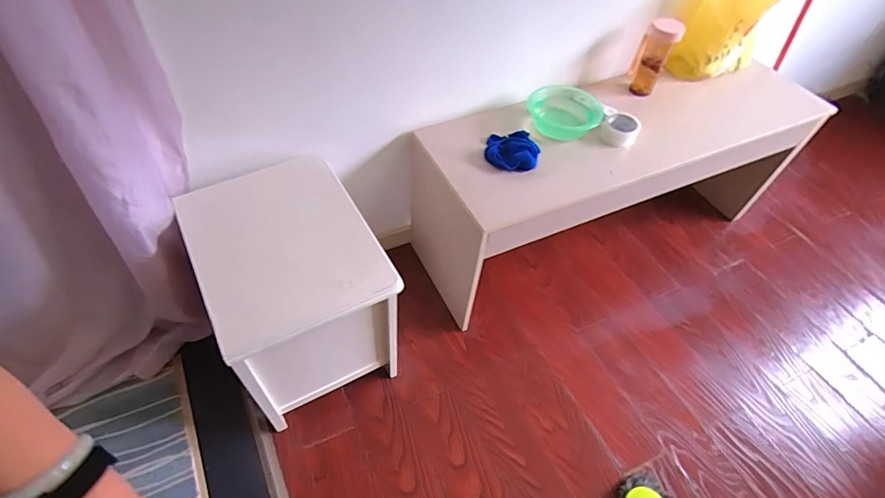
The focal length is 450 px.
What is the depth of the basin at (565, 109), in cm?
131.2
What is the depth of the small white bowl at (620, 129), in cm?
125.3
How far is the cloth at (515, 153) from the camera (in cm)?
117.9
